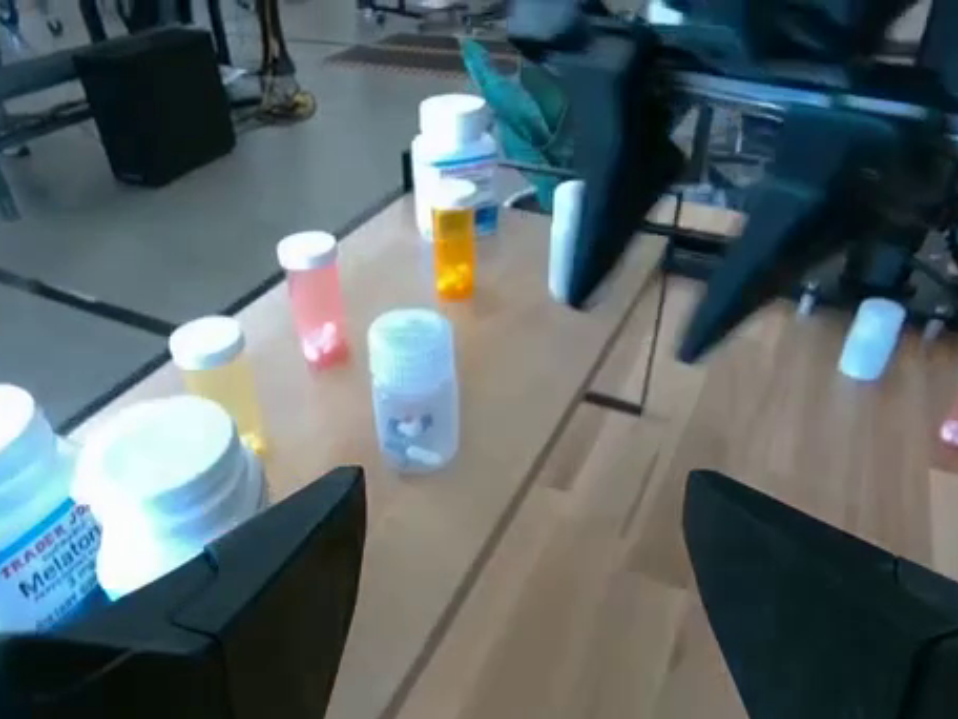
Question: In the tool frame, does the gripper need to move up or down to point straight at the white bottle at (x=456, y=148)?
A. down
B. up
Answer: B

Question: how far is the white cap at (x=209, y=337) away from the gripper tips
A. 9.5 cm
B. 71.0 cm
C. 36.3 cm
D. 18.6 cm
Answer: D

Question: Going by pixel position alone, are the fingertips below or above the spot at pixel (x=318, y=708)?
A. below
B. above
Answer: B

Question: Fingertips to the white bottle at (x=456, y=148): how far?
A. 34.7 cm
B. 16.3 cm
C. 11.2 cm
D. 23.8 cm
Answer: A

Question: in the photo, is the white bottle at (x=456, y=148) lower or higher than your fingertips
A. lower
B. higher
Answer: B

